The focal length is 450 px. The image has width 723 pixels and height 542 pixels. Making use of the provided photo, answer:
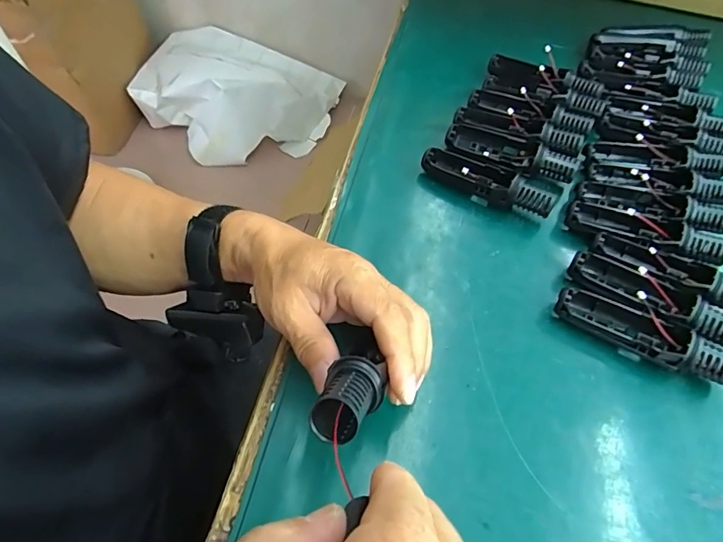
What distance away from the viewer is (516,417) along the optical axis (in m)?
0.30

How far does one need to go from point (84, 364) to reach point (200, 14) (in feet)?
5.38

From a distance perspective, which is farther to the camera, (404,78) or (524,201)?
(404,78)

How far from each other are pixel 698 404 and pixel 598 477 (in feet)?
0.31

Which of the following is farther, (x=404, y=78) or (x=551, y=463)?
(x=404, y=78)

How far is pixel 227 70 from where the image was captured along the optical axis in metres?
1.46

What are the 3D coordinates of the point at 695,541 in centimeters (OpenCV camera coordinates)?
(19.8, 16.0, 26.7)

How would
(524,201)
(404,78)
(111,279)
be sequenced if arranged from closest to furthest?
(111,279), (524,201), (404,78)

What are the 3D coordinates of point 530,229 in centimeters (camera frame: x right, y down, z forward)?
(15.2, -3.8, 40.6)

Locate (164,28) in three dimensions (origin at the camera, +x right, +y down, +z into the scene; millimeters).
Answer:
(-692, -849, 1579)

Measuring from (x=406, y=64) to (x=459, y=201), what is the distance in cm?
22.5

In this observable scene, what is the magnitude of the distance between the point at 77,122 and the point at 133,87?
1373mm

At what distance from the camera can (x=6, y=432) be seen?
0.696ft

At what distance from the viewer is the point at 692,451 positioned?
29.5 cm

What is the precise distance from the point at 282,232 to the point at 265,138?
130.9cm

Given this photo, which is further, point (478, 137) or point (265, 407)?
point (478, 137)

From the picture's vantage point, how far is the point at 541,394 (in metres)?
0.32

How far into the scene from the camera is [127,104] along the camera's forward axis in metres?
1.54

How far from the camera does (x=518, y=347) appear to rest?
1.104 ft

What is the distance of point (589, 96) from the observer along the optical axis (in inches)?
18.28

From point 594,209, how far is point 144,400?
0.40 meters

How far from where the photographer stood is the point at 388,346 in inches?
9.60

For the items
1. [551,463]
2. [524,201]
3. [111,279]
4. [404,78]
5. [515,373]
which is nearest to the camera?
[551,463]
